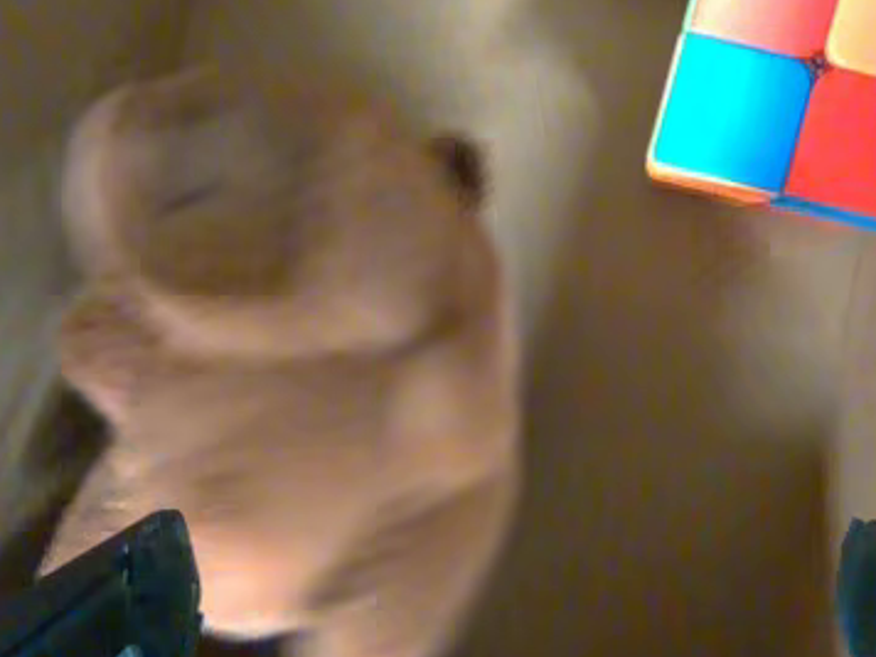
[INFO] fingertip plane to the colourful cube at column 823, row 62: 0.074 metres.
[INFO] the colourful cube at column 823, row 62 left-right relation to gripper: Right.
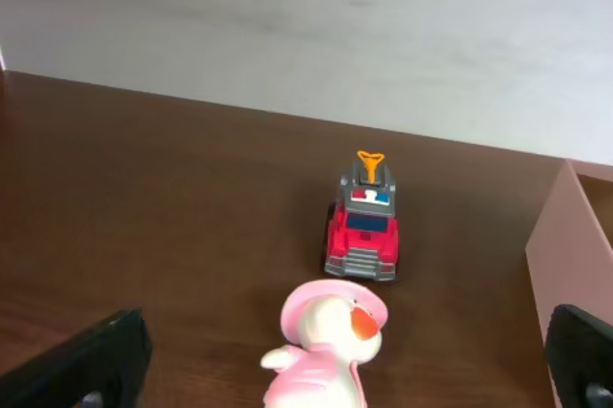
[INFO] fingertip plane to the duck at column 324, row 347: 0.096 metres.
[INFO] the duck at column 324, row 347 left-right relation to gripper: Left.
